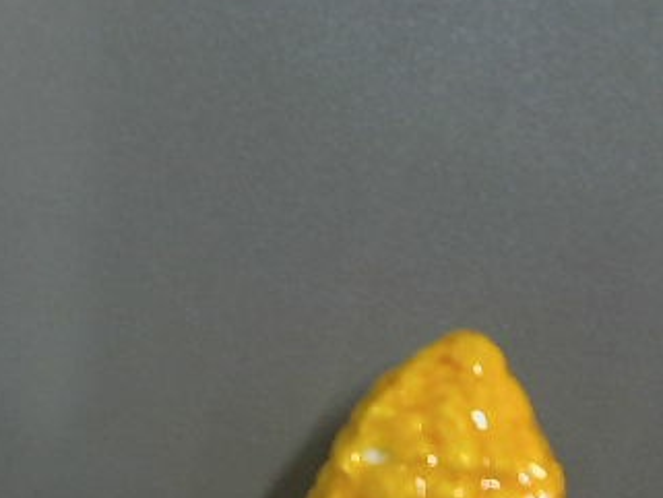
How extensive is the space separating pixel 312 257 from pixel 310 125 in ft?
0.067

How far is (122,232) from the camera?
148mm

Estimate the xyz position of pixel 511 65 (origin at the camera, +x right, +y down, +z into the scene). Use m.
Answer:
(0.028, -0.028, 0.153)

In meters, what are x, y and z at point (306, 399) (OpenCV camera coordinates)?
(-0.004, 0.024, 0.152)

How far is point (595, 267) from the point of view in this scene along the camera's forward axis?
15.5cm

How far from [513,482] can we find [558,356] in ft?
0.118

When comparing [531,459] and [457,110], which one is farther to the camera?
[457,110]

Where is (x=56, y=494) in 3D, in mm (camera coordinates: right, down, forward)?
(-44, 40, 149)

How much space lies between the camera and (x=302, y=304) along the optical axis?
0.497 feet

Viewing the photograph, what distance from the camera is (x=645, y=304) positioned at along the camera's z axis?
0.156 metres

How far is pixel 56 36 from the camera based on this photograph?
0.146m

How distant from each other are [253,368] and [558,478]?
4.9 centimetres

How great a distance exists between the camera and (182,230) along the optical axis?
5.87 inches

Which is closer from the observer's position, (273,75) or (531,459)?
(531,459)

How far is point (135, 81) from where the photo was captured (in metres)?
0.148

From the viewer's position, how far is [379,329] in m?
0.153

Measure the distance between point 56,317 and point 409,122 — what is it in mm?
63

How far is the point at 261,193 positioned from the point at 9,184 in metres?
0.039

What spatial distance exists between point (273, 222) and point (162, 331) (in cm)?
2.5

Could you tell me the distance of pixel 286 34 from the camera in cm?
15.0
